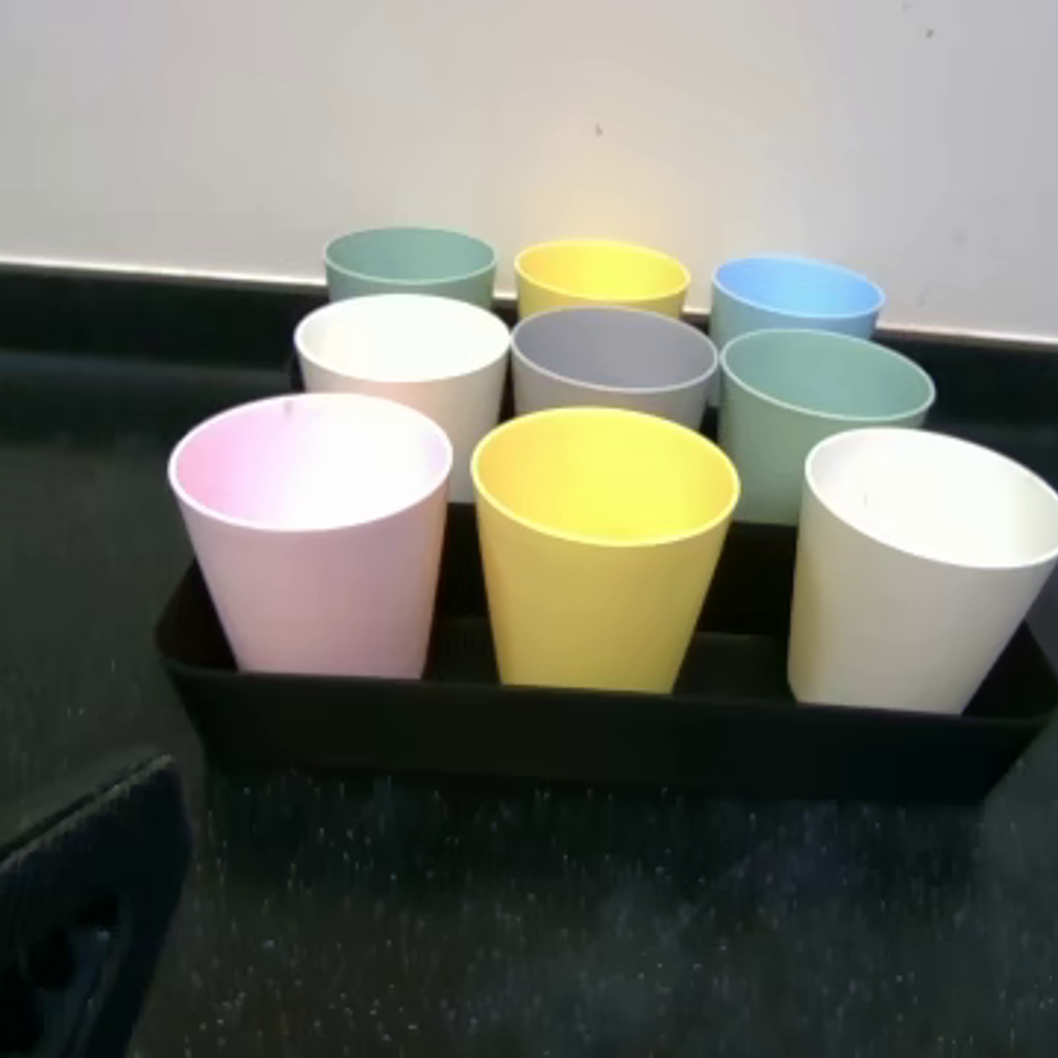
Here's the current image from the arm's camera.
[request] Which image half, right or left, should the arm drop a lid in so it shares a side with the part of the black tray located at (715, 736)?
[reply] right
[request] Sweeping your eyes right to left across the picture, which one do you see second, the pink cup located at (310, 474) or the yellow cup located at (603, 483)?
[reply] the pink cup
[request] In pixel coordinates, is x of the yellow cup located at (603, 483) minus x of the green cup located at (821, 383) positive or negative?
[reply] negative
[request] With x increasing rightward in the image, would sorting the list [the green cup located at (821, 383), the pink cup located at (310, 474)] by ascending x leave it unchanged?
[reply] no
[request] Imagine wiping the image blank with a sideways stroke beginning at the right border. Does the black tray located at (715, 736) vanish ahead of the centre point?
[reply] yes
